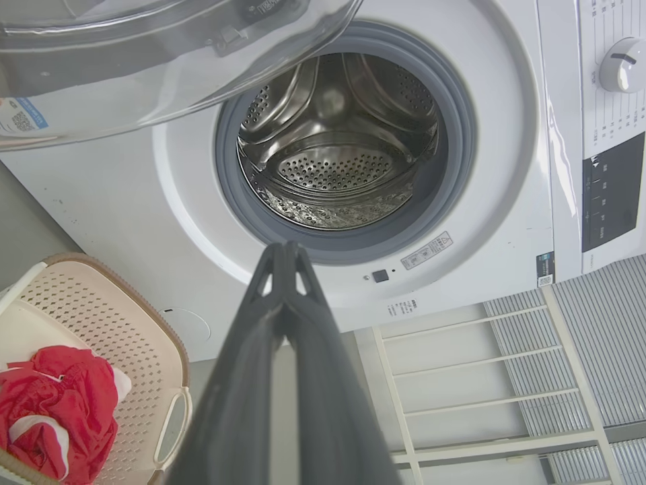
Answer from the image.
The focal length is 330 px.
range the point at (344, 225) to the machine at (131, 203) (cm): 34.2
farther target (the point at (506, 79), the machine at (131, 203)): machine at (131, 203)
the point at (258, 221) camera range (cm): 51.4
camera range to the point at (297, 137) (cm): 81.8
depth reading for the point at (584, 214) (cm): 48.1
